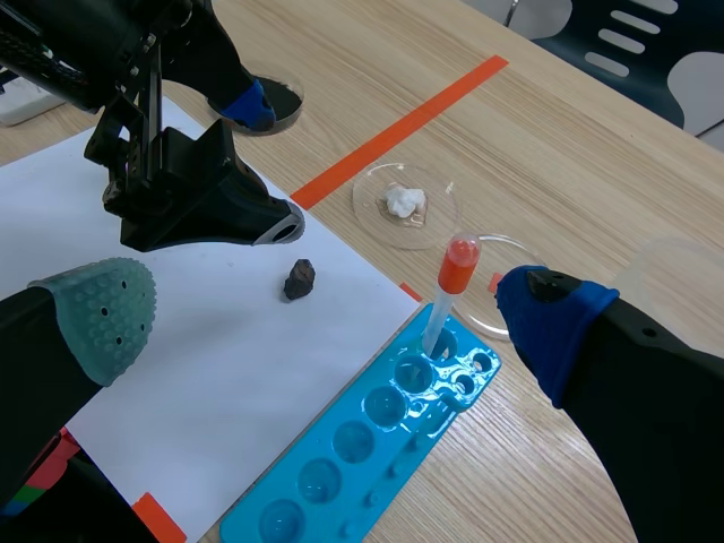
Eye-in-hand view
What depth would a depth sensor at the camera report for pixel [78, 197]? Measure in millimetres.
331
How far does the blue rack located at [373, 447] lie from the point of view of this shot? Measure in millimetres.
261
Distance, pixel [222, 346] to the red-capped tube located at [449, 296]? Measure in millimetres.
158
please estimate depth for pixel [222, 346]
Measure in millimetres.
291
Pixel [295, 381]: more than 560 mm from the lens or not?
No.
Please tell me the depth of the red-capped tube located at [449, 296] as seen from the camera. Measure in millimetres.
222
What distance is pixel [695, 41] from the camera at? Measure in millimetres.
802
